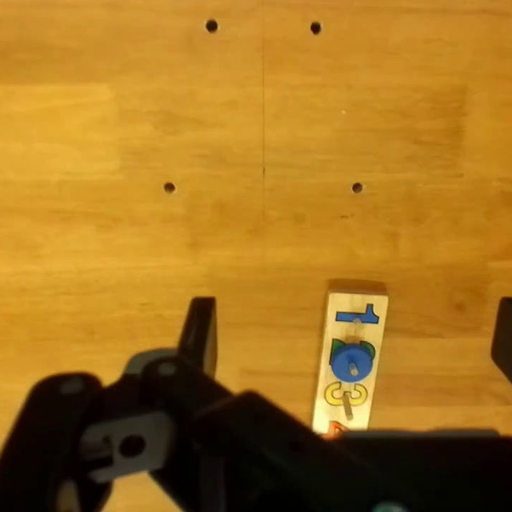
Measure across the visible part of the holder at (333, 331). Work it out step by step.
Actual size ≈ 5.2 cm
Opposite edges: (321, 355), (377, 363)
Size in the image = √((377 − 321)² + (363 − 355)²) = 57 px
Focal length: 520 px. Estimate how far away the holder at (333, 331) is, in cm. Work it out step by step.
Distance from the camera = focal length × actual size ÷ size in the image = 520 × 5.2 ÷ 57 = 47.4 cm
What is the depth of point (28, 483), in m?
0.080
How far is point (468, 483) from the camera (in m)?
0.084
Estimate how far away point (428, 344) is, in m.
0.488
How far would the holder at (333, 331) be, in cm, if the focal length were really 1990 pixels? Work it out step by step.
Distance from the camera = focal length × actual size ÷ size in the image = 1990 × 5.2 ÷ 57 = 181.5 cm
